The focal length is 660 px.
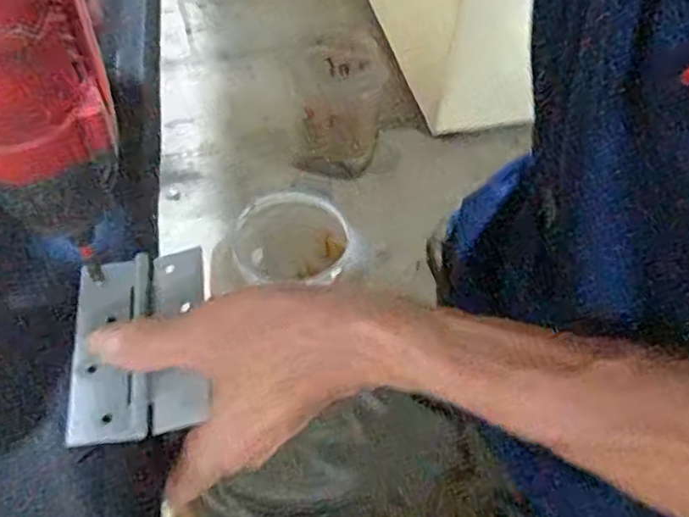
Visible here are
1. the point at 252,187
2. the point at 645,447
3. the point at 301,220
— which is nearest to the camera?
the point at 645,447

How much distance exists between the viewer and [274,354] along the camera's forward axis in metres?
0.266

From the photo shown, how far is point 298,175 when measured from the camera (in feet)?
3.194

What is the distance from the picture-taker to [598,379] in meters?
0.278

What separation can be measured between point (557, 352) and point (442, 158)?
0.755 meters

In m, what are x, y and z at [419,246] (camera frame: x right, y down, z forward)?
(0.112, -0.018, 0.999)

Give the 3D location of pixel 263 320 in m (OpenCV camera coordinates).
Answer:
(-0.034, 0.026, 0.270)

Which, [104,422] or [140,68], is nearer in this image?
[104,422]

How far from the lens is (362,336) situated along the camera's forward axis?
27.1cm

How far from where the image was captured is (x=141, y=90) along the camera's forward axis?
0.445 meters

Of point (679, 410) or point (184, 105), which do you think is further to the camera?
point (184, 105)

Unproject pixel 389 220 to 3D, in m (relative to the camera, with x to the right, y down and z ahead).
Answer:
(0.067, -0.057, 1.000)

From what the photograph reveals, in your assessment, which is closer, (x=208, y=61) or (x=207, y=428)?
(x=207, y=428)

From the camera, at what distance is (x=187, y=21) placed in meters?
1.215

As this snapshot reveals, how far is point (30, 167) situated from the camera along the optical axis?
226mm

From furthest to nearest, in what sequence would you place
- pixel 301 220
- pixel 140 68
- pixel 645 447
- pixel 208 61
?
pixel 208 61 > pixel 301 220 > pixel 140 68 > pixel 645 447

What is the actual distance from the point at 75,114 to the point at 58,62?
2.0 centimetres

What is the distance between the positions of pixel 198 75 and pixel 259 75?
104mm

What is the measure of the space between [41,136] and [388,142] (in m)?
0.806

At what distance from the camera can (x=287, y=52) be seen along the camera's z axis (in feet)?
3.934

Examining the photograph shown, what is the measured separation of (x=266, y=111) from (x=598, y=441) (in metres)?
0.883

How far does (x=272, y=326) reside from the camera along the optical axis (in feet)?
0.882

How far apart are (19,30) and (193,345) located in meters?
0.142
